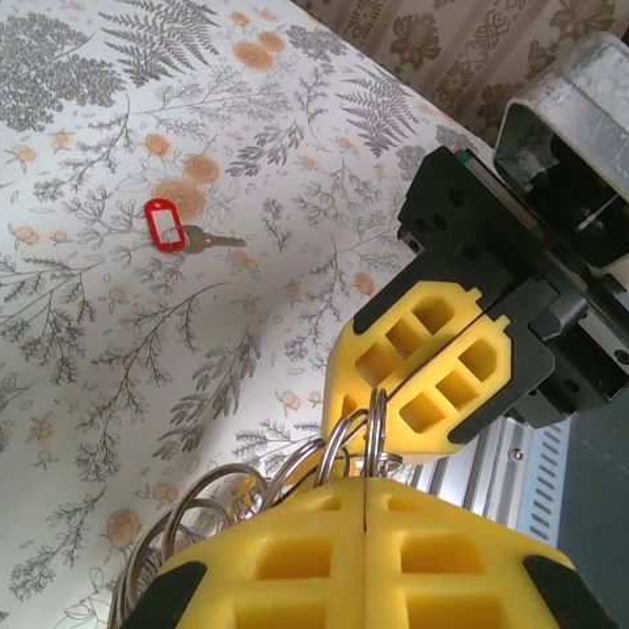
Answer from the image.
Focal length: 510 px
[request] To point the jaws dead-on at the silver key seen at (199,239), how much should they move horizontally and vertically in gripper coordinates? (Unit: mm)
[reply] 119 mm left, 44 mm down
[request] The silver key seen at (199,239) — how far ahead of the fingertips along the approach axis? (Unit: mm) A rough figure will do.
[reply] 299 mm
